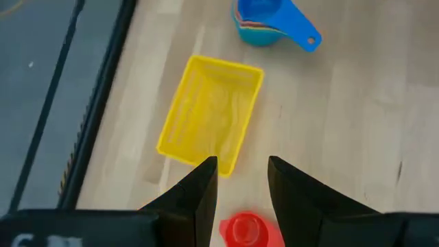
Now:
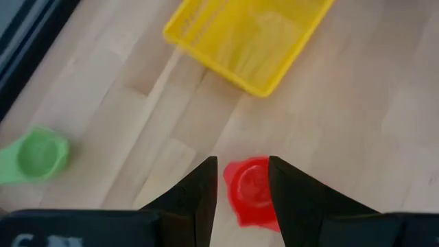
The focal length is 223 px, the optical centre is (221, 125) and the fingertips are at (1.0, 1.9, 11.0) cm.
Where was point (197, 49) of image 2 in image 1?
[178, 156]
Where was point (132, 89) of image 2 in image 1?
[147, 182]
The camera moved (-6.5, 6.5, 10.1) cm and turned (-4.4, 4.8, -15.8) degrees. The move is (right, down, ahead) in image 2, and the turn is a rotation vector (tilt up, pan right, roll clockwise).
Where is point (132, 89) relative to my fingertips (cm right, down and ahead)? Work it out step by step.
Same point in image 1: (147, 182)
Lens distortion: small
Corrected for the turn = (147, 182) rotated by (4.4, -4.8, 15.8) degrees = (116, 141)
Shift in y = 141 - 89 = 52 px
Pixels from centre = 141 - 125 = 16 px
Depth = (focal length * move down - pixels from centre * move ahead) / shift = (223 * 6.5 - 16 * 10.1) / 52 = (1449.5 - 161.6) / 52 = 1287.9 / 52 = 24.8 cm
Right of the camera = (x - centre x) * depth / focal length = (132 - 221) * 24.8 / 223 = -9.9 cm
Down from the camera = (y - centre y) * depth / focal length = (89 - 125) * 24.8 / 223 = -4.0 cm
From the fingertips = (right, down, depth) - fingertips = (-9.9, -4.0, 24.8) - (1.0, 1.9, 11.0) = (-10.9, -5.9, 13.8) cm
Is that point where the fingertips would close? no
